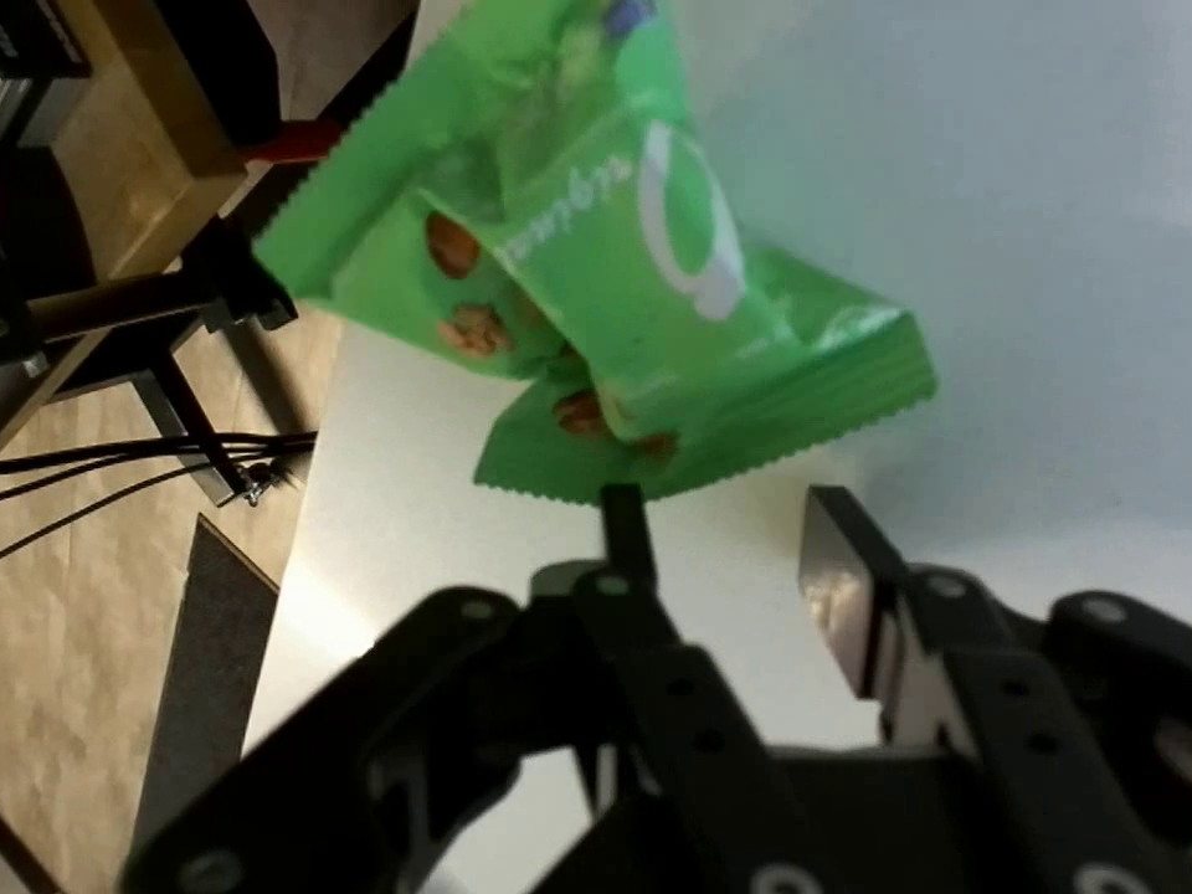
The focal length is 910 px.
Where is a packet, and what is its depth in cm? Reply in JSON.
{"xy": [610, 287], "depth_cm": 14.2}
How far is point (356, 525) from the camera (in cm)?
25.0
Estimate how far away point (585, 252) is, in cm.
14.0
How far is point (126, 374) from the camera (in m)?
1.565
